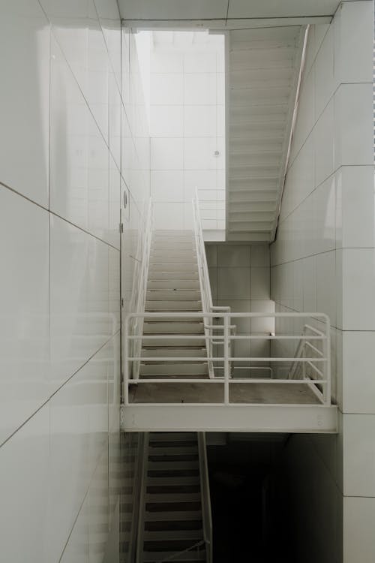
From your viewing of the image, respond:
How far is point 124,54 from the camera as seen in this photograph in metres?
3.75

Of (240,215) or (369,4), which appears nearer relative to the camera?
(369,4)

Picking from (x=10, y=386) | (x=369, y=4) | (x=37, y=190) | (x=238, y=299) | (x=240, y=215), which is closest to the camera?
(x=10, y=386)

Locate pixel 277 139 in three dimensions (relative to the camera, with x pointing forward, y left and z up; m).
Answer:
(5.46, -1.26, 1.98)

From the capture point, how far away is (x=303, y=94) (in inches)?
186

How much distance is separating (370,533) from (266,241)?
204 inches

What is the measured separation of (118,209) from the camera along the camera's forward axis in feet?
10.8

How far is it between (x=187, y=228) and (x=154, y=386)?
4.58 m

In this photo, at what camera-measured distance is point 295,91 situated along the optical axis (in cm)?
480

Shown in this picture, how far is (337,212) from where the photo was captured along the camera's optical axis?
3381mm

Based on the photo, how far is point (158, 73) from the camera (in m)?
7.93

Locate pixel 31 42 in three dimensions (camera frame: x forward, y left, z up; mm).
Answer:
(1306, 521, 796)

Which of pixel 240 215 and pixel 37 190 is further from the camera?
pixel 240 215

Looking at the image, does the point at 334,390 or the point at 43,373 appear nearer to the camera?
the point at 43,373

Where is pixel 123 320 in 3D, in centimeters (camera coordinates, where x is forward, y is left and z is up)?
(364, 59, -36)

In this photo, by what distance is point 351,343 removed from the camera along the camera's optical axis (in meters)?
3.23

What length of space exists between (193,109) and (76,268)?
23.0ft

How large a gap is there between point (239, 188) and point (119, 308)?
3559 mm

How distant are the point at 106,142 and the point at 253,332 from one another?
20.1 feet

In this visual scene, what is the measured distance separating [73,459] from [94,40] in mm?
2351

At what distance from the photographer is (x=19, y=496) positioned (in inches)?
47.6

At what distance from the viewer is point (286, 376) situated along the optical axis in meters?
5.95

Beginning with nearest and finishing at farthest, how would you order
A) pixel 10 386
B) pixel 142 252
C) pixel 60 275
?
pixel 10 386 < pixel 60 275 < pixel 142 252
